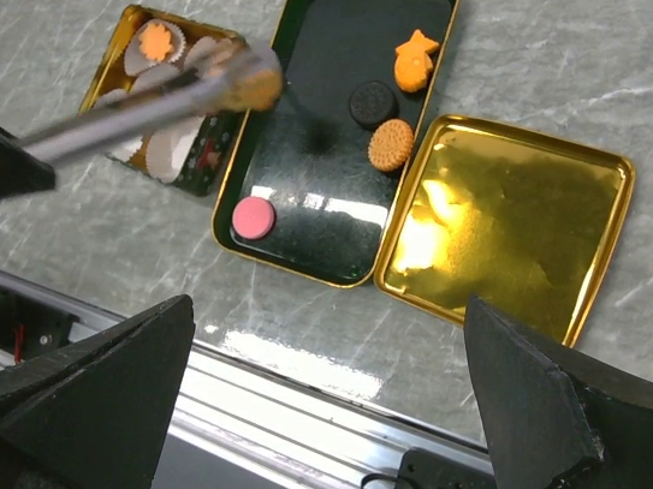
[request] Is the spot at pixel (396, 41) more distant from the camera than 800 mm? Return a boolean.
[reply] False
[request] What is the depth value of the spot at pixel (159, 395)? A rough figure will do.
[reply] 124 mm.
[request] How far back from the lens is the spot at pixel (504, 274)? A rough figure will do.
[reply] 398 mm.
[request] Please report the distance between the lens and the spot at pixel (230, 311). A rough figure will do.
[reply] 490 mm.
